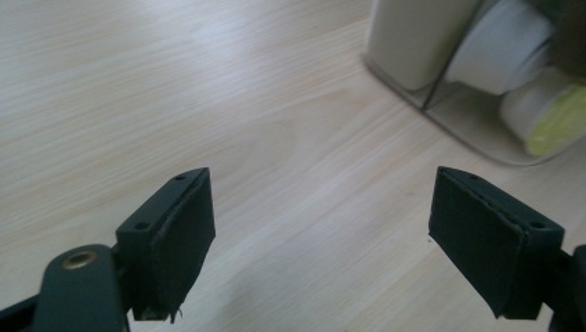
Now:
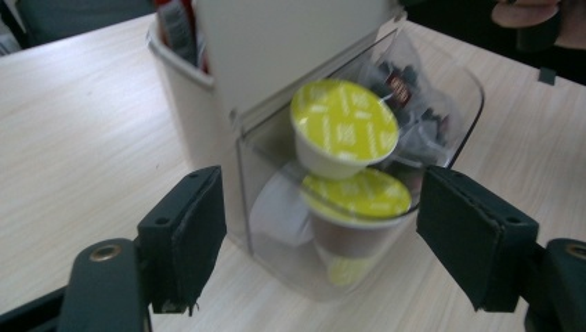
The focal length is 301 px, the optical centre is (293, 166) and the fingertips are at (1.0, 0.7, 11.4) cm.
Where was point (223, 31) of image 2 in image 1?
out of view
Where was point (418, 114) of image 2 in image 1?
out of view
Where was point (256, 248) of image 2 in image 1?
[433, 105]
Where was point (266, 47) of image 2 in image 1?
out of view
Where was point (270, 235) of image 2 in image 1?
[467, 84]
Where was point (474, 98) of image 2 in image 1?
out of view
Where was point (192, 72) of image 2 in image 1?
out of view
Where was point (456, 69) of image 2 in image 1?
out of view
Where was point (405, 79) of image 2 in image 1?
out of view
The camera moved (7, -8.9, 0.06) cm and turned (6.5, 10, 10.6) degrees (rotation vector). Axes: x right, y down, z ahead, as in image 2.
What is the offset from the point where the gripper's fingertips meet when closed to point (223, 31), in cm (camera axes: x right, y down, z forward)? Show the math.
In image 1: out of view, so can't triangulate
Depth by eye ≈ 9.9 cm
Right of the camera = (x − centre x) × depth / focal length = (223 − 293) × 9.9 / 301 = -2.3 cm
Down from the camera = (y − centre y) × depth / focal length = (31 − 166) × 9.9 / 301 = -4.4 cm
Offset = (right, down, depth) − fingertips = (-2.3, -4.4, 9.9) − (1.0, 0.7, 11.4) = (-3.3, -5.1, -1.5) cm
Between the fingers? no
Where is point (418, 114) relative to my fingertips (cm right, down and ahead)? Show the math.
In image 1: out of view, so can't triangulate
Depth by eye ≈ 19.4 cm
Right of the camera = (x − centre x) × depth / focal length = (418 − 293) × 19.4 / 301 = 8.1 cm
Down from the camera = (y − centre y) × depth / focal length = (114 − 166) × 19.4 / 301 = -3.4 cm
Offset = (right, down, depth) − fingertips = (8.1, -3.4, 19.4) − (1.0, 0.7, 11.4) = (7.1, -4.1, 8.0) cm
Between the fingers? no
